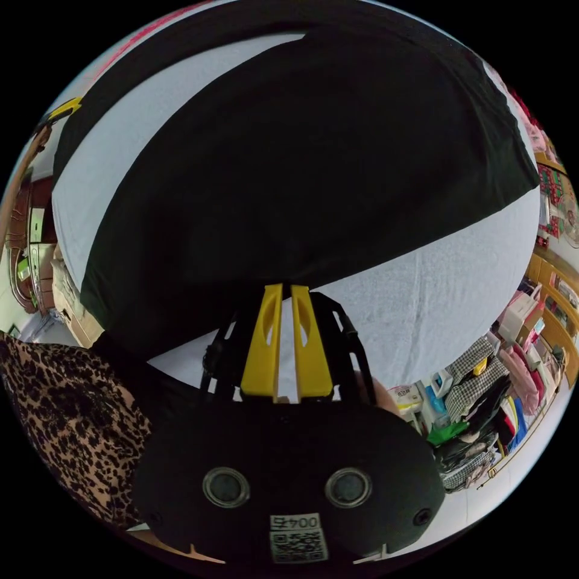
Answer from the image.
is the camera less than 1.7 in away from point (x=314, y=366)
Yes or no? no
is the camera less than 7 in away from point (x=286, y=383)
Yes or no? no
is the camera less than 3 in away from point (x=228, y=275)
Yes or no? no
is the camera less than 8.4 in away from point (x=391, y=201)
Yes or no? yes
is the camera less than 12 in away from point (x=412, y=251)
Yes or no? yes
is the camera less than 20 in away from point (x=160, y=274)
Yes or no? yes
